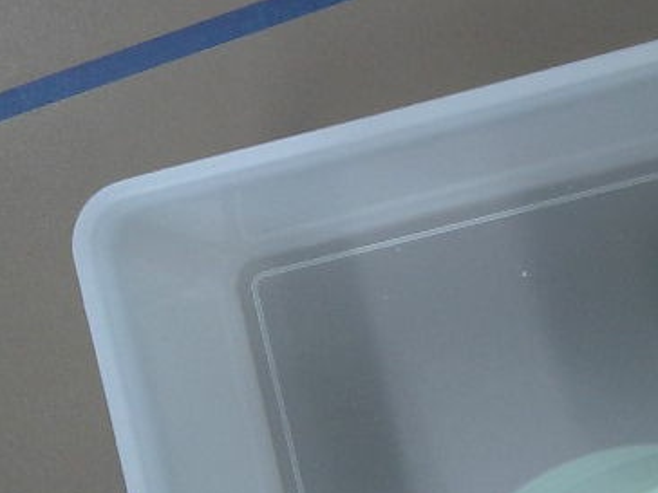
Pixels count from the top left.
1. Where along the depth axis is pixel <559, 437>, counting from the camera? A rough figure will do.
0.27 meters
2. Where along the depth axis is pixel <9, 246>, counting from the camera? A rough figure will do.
0.31 meters
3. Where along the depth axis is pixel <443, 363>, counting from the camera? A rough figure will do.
0.28 meters
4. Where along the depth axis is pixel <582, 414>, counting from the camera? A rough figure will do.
0.27 meters
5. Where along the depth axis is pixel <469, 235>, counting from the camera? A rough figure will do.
0.28 meters
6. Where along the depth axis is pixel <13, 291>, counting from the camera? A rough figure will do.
0.31 meters
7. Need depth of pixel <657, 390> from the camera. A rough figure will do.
0.27 meters
